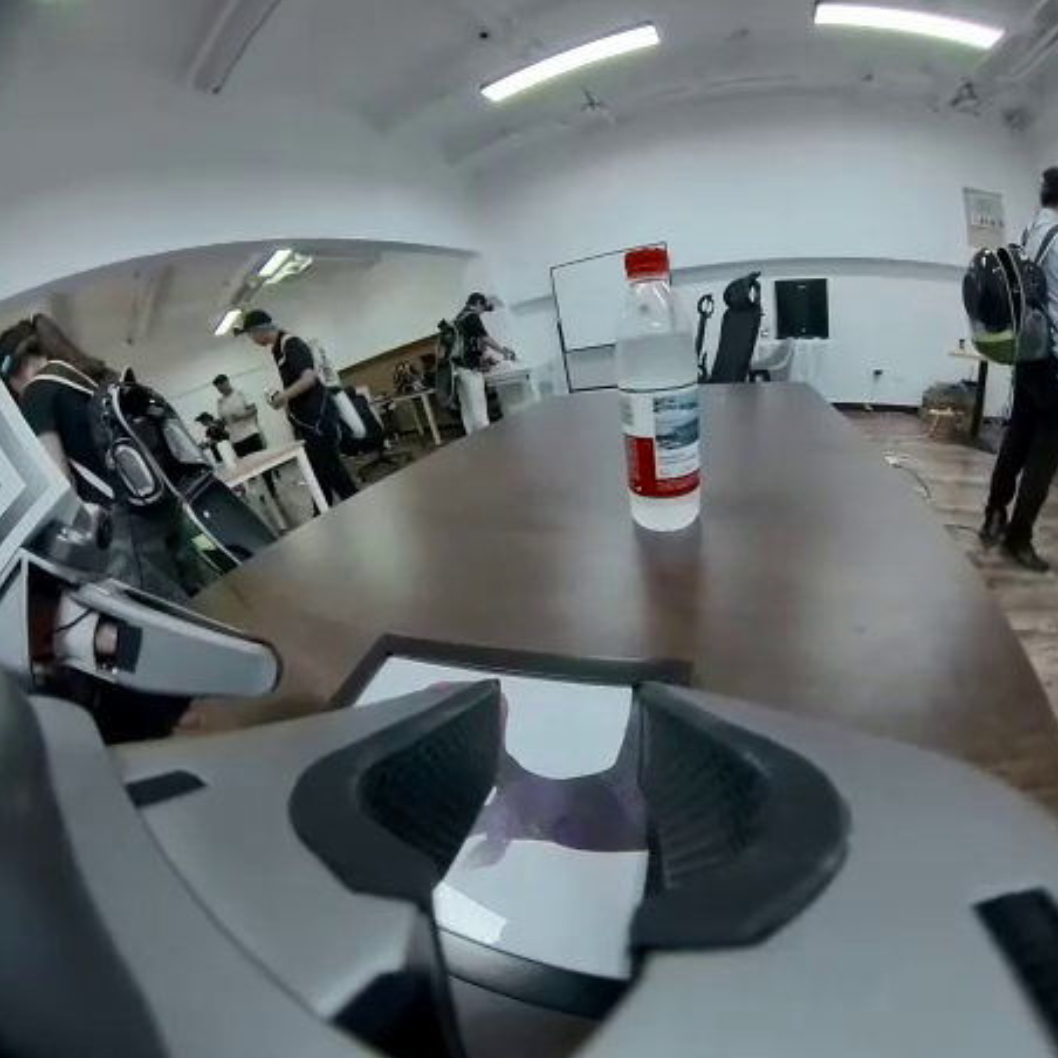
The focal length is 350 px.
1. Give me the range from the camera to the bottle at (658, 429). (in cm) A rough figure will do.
I'd estimate 26 centimeters.
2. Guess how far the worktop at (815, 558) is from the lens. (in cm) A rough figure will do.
I'd say 24 centimeters.
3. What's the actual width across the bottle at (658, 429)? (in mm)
62 millimeters
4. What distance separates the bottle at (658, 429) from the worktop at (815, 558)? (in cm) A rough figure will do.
approx 16 centimeters
